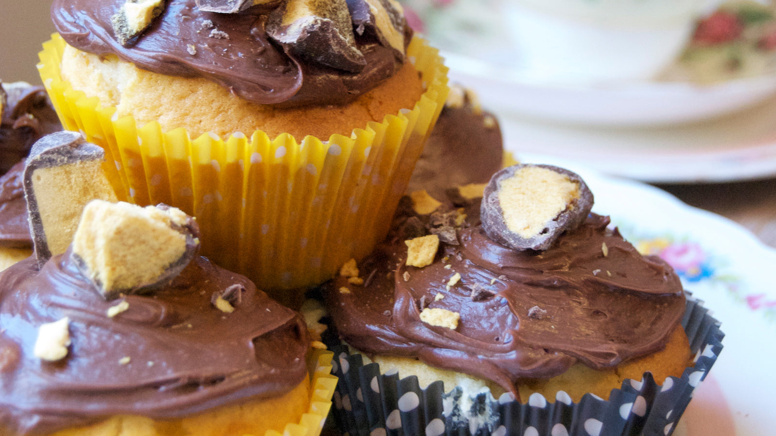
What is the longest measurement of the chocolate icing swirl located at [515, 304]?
2.4 inches
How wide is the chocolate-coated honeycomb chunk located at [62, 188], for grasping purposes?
0.6 inches
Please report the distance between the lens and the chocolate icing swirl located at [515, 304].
5.6 inches
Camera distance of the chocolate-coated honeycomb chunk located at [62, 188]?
5.3 inches
